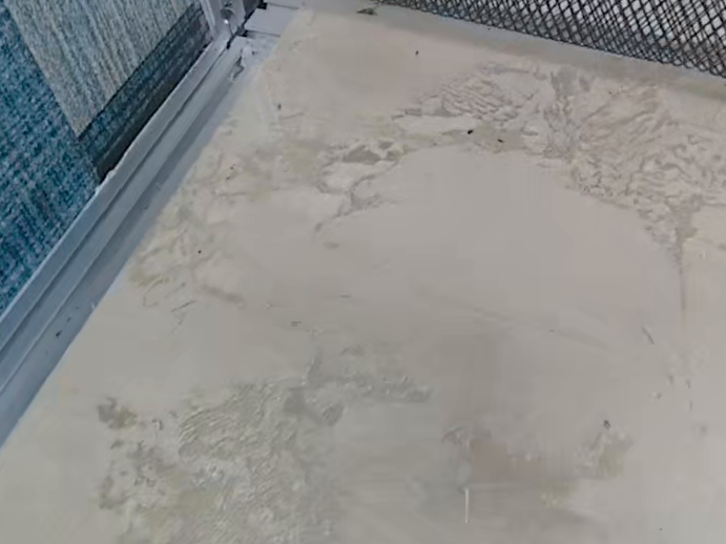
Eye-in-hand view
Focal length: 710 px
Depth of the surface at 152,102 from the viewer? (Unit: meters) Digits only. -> 0.484
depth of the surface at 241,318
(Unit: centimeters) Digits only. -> 33.0
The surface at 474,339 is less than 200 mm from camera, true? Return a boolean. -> false
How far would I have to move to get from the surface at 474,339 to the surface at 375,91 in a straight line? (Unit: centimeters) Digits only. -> 16.6
